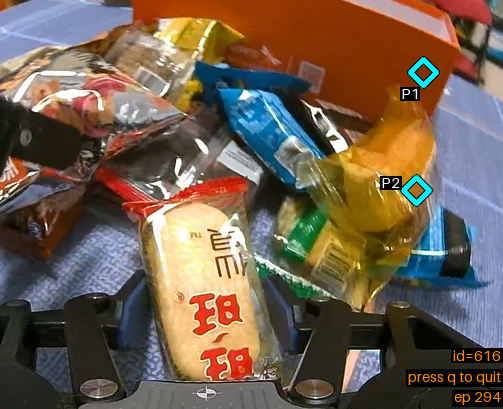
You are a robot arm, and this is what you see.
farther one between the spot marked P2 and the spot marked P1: the spot marked P1
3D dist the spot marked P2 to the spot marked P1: 12.5 cm
